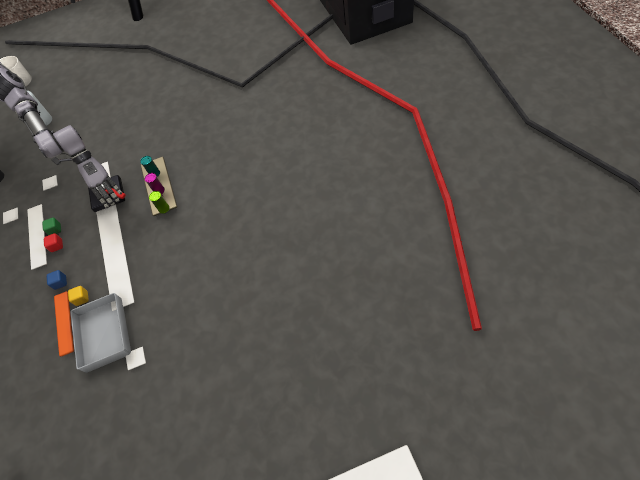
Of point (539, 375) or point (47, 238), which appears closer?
point (539, 375)

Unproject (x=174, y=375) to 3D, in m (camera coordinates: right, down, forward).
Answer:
(-0.461, 0.429, 1.502)

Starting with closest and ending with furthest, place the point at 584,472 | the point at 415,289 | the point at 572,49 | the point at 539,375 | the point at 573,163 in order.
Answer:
the point at 584,472, the point at 539,375, the point at 415,289, the point at 573,163, the point at 572,49

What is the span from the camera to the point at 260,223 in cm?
175.8

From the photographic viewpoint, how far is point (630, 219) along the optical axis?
1.588m

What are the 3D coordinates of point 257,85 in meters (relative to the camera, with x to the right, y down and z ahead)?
(-0.282, -0.698, 2.141)

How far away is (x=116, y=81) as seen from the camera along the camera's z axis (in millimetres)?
2273

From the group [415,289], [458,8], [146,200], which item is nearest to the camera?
[415,289]

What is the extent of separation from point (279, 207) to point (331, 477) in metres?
0.931

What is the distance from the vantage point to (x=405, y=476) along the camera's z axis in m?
1.267

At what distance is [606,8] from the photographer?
2081 mm

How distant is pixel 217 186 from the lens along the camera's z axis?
187.1 cm

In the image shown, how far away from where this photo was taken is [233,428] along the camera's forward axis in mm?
1399

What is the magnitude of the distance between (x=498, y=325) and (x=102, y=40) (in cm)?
234.0

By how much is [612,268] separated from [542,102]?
0.746 meters

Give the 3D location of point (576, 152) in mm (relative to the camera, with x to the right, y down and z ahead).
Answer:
(937, -320, 1731)

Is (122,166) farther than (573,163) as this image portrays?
Yes

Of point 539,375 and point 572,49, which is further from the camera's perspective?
point 572,49

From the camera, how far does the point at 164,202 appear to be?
1780mm

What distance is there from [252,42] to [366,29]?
0.556m

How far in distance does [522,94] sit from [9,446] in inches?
86.83

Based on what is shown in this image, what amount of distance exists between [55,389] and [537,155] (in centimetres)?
185.7

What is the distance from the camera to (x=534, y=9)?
217.9 centimetres
